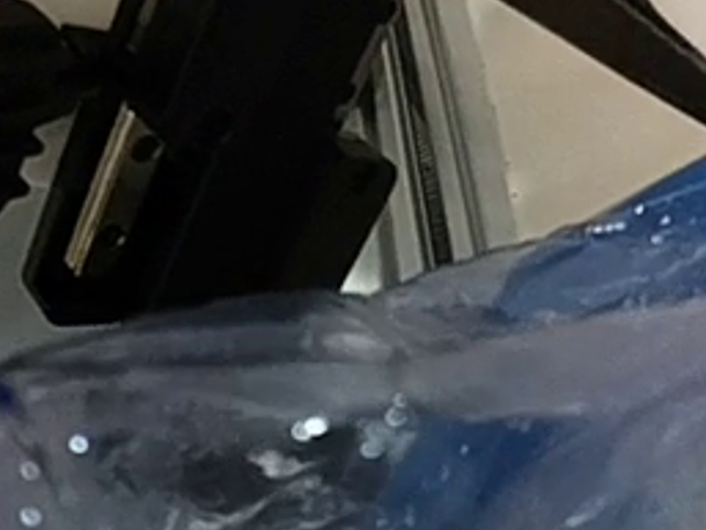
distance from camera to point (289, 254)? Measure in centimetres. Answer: Somewhere near 19.1 centimetres.
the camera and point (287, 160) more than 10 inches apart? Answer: no
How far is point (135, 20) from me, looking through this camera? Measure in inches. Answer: Depth: 6.2 inches.
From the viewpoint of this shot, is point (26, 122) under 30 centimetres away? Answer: yes
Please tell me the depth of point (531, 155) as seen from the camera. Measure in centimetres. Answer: The camera is 41.3 centimetres from point (531, 155).
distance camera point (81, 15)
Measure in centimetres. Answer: It's about 15.9 centimetres away.
